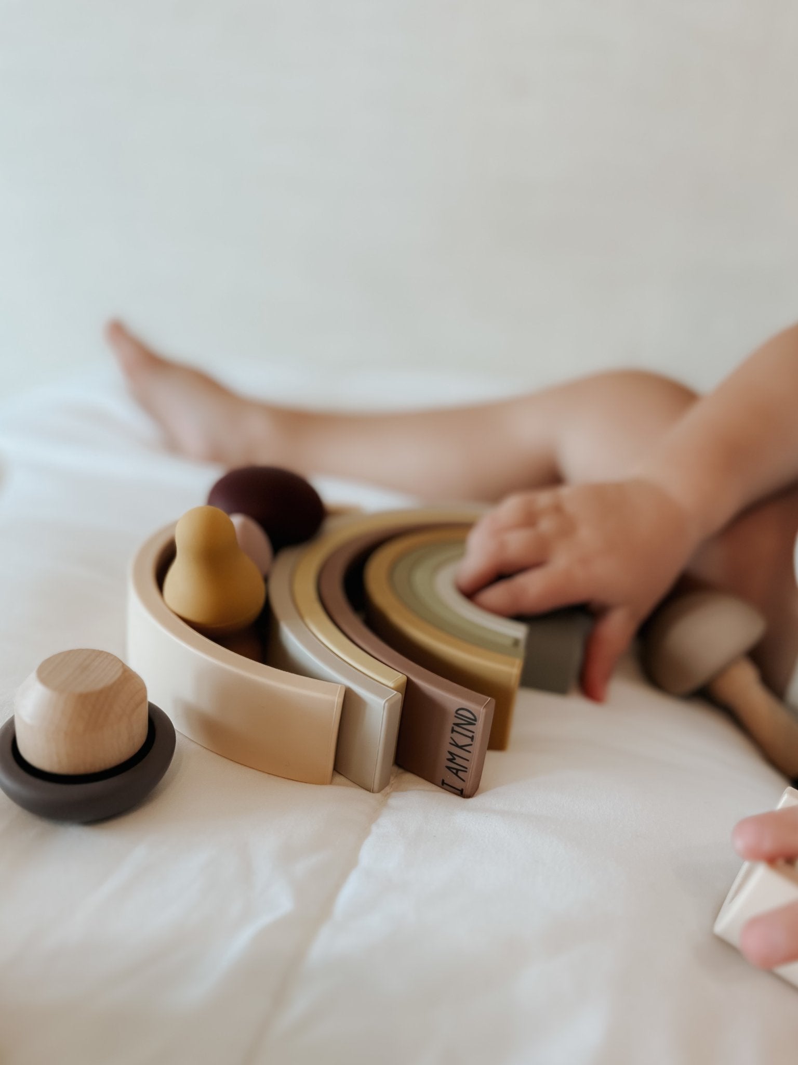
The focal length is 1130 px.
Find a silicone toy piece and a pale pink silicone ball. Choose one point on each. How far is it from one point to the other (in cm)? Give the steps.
Silicone toy piece: at (228, 685), depth: about 40.4 cm
Pale pink silicone ball: at (253, 541), depth: about 47.7 cm
Offset across the image: about 5.1 cm
Depth offset = 47.7 - 40.4 = 7.3 cm
Straight-line distance = sqrt(offset across the image^2 + depth offset^2) = sqrt(5.1^2 + 7.3^2) = 8.9 cm
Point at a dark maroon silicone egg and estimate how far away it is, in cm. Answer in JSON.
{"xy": [271, 502], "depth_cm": 50.0}
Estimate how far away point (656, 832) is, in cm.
39.9
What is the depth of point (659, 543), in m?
0.515
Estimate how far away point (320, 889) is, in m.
0.366
